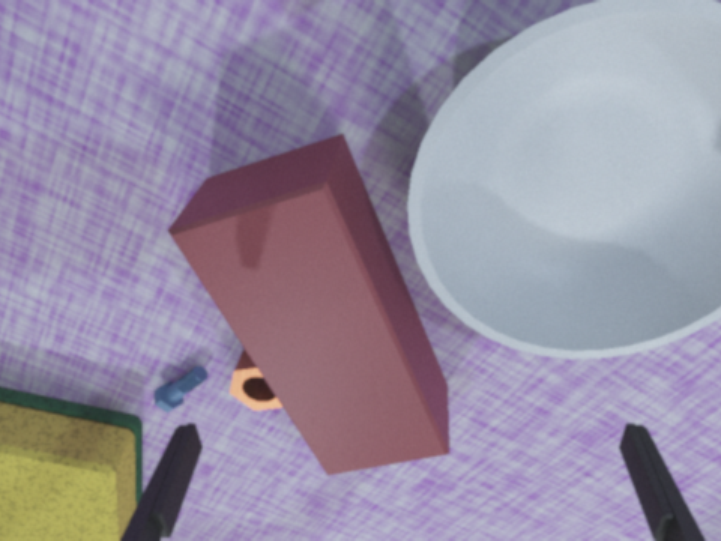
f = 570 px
- Find the distance between point (158, 158) and the nut at (251, 386). (Unit: millimeters)
- As the crow flies, point (158, 158) to the nut at (251, 386) is 84 millimeters.
- How far does the camera sit from the bolt at (177, 388) (millimeters)?
- The estimated depth of the bolt at (177, 388) from the camera is 203 millimeters.
- Which has the larger distance to the camera, the sponge at (18, 465) or the bowl at (619, 176)?
- Depth comparison of the sponge at (18, 465) and the bowl at (619, 176): the farther is the sponge.
- Taking the block at (320, 305) as the reference, how far behind it is the nut at (251, 386) in depth (millimeters)?
- The camera's distance to the nut at (251, 386) is greater than its distance to the block at (320, 305) by 57 millimeters.
- Judging from the image, how far is the sponge at (18, 465) from point (421, 284) (millimeters)?
- Straight-line distance, the sponge at (18, 465) to point (421, 284): 155 millimeters.
- Depth estimate for point (87, 361), please. (Unit: millimeters)
- Point (87, 361) has a depth from the camera of 210 millimeters.
- Need the farther of point (174, 388) and point (158, 158) from the camera.
- When point (174, 388) and point (158, 158) are compared by camera distance, the farther is point (174, 388).
